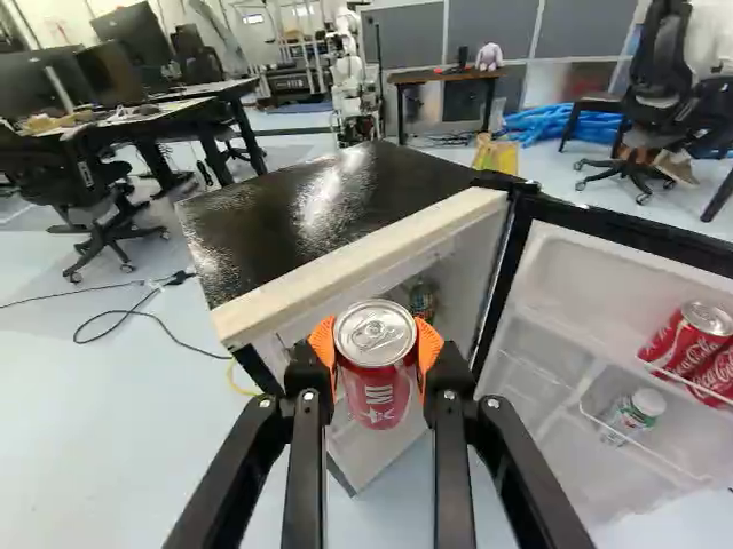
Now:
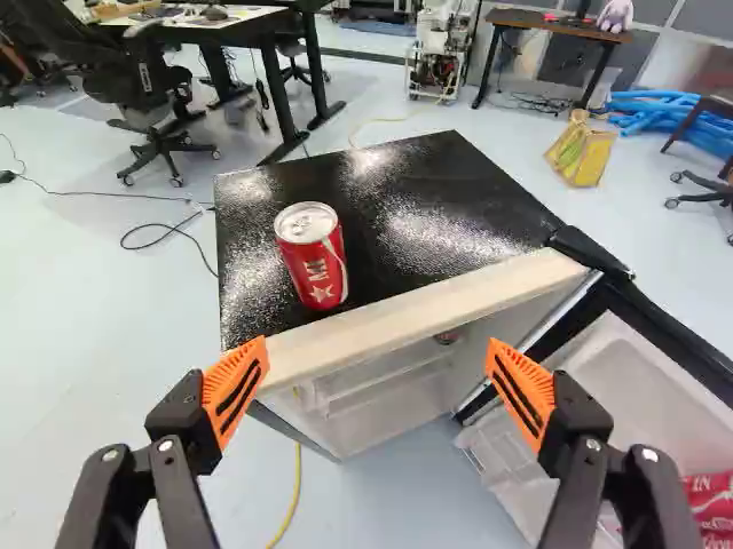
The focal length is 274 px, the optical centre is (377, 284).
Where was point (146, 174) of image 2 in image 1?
[93, 269]
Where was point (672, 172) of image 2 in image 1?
[573, 163]
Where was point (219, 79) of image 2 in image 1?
[159, 171]
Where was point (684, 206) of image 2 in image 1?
[591, 185]
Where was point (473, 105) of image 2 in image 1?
hidden
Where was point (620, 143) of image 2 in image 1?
[523, 152]
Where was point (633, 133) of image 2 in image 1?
[532, 143]
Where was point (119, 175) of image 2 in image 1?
[65, 273]
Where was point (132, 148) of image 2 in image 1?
[76, 246]
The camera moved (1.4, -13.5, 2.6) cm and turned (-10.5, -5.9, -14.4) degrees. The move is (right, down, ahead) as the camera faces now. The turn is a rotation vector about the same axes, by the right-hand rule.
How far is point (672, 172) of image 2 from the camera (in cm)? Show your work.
Same point in image 1: (573, 163)
Lens distortion: too large to triangulate
Estimated depth ~ 197.3 cm
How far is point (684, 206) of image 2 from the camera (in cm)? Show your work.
Same point in image 1: (591, 185)
Lens distortion: too large to triangulate
Estimated depth ~ 172.1 cm
